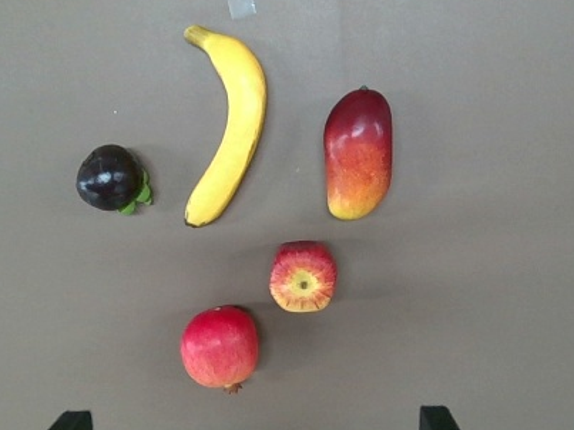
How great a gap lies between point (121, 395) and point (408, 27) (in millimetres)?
489

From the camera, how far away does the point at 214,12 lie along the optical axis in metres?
0.53

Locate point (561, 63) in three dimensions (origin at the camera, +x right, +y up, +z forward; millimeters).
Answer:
(262, 145, 518)

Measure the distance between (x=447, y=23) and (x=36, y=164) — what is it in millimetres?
430

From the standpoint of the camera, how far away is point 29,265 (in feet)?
1.92

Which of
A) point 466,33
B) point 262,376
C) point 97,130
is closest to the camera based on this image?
point 466,33

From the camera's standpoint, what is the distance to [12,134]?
1.830 feet

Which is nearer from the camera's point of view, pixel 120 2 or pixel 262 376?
pixel 120 2

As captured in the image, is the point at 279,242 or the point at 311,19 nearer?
the point at 311,19

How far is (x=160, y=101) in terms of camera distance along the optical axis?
0.55m

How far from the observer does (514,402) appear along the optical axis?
0.59 m

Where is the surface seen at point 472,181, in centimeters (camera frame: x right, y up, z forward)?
(18.4, 3.3, 54.6)

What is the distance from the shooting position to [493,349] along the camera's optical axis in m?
0.58

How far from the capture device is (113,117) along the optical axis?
21.65 inches

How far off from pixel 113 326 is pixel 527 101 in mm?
483

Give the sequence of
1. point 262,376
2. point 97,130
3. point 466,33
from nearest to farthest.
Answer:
point 466,33 < point 97,130 < point 262,376

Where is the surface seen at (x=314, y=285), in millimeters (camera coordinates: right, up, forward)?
(25, -65, 511)

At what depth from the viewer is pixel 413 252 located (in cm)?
56.4

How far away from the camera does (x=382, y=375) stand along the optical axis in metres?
0.59

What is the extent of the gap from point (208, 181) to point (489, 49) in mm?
295

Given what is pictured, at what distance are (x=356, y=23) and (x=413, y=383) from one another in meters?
0.38

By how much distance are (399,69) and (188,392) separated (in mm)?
407
